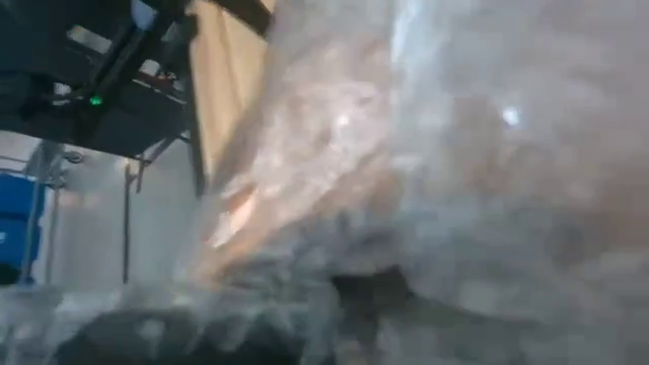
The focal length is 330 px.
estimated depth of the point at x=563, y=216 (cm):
9.1
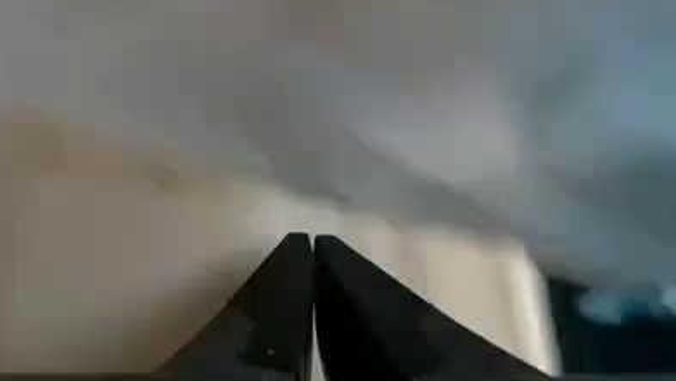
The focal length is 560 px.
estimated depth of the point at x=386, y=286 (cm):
8.3
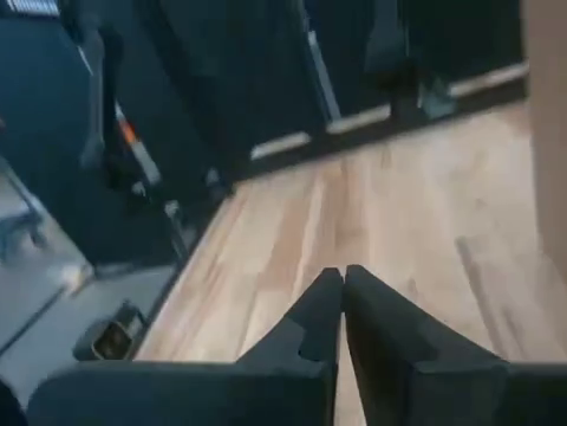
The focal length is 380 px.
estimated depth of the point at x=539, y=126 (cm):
28.7
